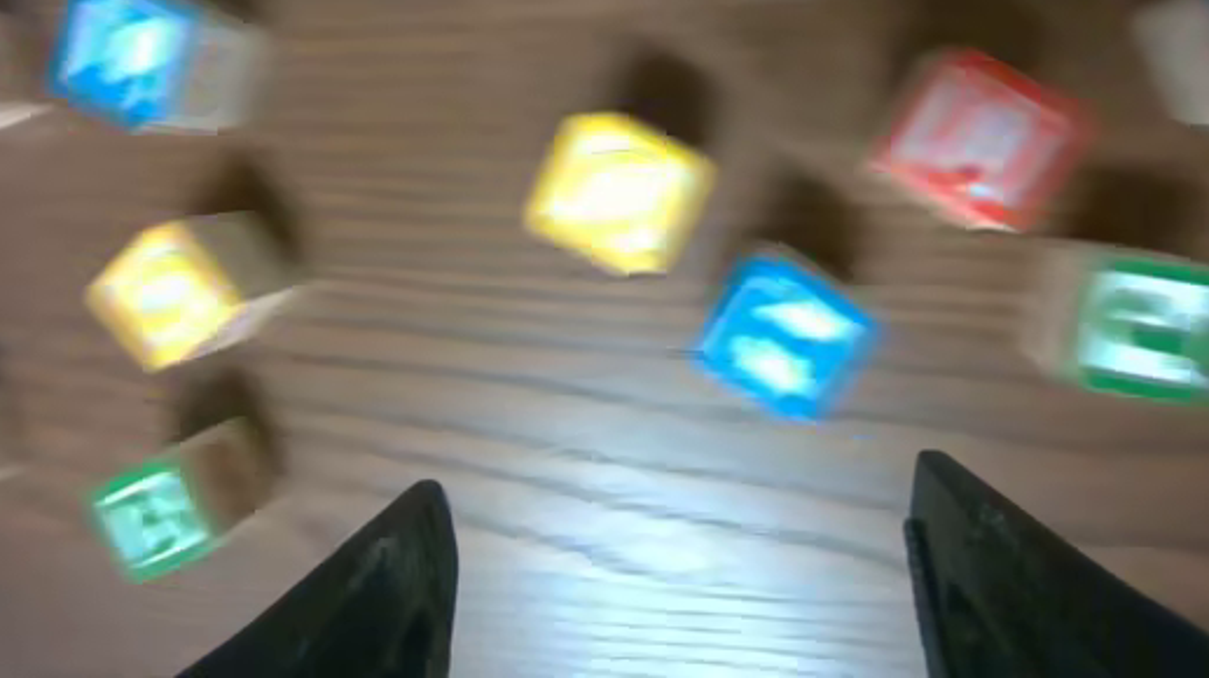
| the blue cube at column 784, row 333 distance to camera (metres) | 0.17 |
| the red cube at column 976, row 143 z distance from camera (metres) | 0.16 |
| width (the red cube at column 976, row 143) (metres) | 0.03 |
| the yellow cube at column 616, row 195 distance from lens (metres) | 0.18 |
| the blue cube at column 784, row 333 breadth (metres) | 0.04 |
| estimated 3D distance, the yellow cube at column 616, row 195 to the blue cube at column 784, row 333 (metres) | 0.05 |
